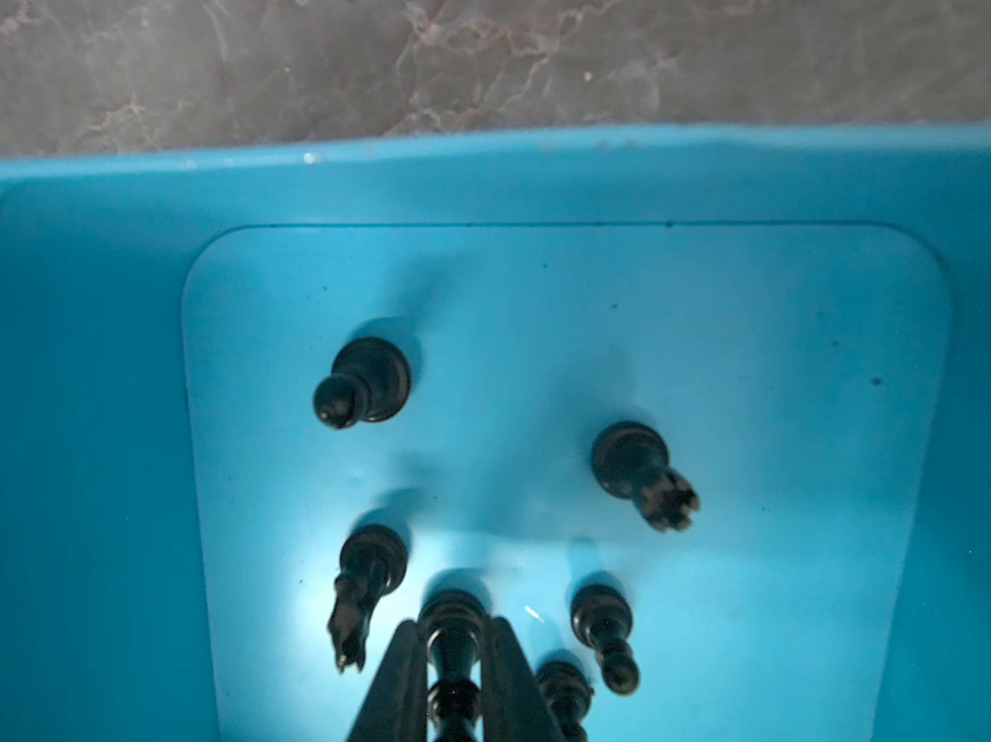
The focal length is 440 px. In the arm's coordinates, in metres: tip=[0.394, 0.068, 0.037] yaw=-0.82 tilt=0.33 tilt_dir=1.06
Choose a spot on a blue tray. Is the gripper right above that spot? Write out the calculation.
Blue tray: at (815, 297)
Going straight down, the gripper lands at: (454, 574)
Error right in the image ≈ 0.083 m
Error up in the image ≈ 0.068 m
Image right, in the arm's axes = (cos(yaw), sin(yaw)) = (cos(-0.82), sin(-0.82)) = (0.682, -0.731)
Image up, in the arm's axes = (-sin(yaw), cos(yaw)) = (0.731, 0.682)
Move = error right · image right + error up · image up = 0.083 · (0.682, -0.731) + 0.068 · (0.731, 0.682) = (0.106, -0.014) m
Goal = tip + move = (0.394, 0.068) + (0.106, -0.014) = (0.500, 0.054) m
Length of the move = √(0.106² + (-0.014)²) = 0.107 m
Lined up (within 0.02 m)? 0.107 ≥ 0.02, so no
